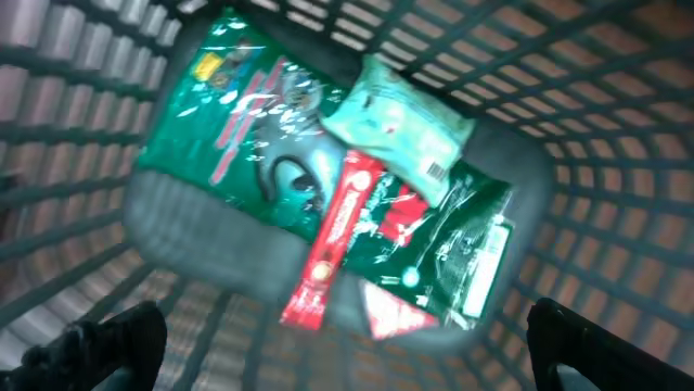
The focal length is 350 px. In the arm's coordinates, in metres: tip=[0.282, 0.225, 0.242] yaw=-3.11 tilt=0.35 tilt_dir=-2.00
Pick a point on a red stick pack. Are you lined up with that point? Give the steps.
Red stick pack: at (336, 234)
Going straight down, the gripper lands at: (309, 200)
Offset right in the image: about 0.022 m
Offset up in the image: about -0.028 m
Image right, in the arm's axes = (cos(yaw), sin(yaw)) = (cos(-3.11), sin(-3.11)) = (-1.000, -0.032)
Image up, in the arm's axes = (-sin(yaw), cos(yaw)) = (0.032, -1.000)
Move = offset right * image right + offset up * image up = 0.022 * (-1.000, -0.032) + (-0.028) * (0.032, -1.000) = (-0.023, 0.027) m
New position = tip + move = (0.282, 0.225) + (-0.023, 0.027) = (0.259, 0.252) m
Distance to move = sqrt((-0.023)^2 + 0.027^2) = 0.035 m
Lined up (within 0.02 m)? 0.035 >= 0.02, so no
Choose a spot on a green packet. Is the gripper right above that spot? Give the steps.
Green packet: at (233, 121)
Going straight down, the gripper lands at: (309, 200)
Offset right in the image: about -0.059 m
Offset up in the image: about 0.065 m
Image right, in the arm's axes = (cos(yaw), sin(yaw)) = (cos(-3.11), sin(-3.11)) = (-1.000, -0.032)
Image up, in the arm's axes = (-sin(yaw), cos(yaw)) = (0.032, -1.000)
Move = offset right * image right + offset up * image up = -0.059 * (-1.000, -0.032) + 0.065 * (0.032, -1.000) = (0.061, -0.063) m
New position = tip + move = (0.282, 0.225) + (0.061, -0.063) = (0.343, 0.162) m
Distance to move = sqrt(0.061^2 + (-0.063)^2) = 0.088 m
Lined up (within 0.02 m)? 0.088 >= 0.02, so no
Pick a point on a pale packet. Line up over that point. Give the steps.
Pale packet: at (396, 114)
Going straight down, the gripper lands at: (309, 200)
Offset right in the image: about 0.070 m
Offset up in the image: about 0.072 m
Image right, in the arm's axes = (cos(yaw), sin(yaw)) = (cos(-3.11), sin(-3.11)) = (-1.000, -0.032)
Image up, in the arm's axes = (-sin(yaw), cos(yaw)) = (0.032, -1.000)
Move = offset right * image right + offset up * image up = 0.070 * (-1.000, -0.032) + 0.072 * (0.032, -1.000) = (-0.068, -0.074) m
New position = tip + move = (0.282, 0.225) + (-0.068, -0.074) = (0.214, 0.151) m
Distance to move = sqrt((-0.068)^2 + (-0.074)^2) = 0.100 m
Already lined up (within 0.02 m)? 0.100 >= 0.02, so no
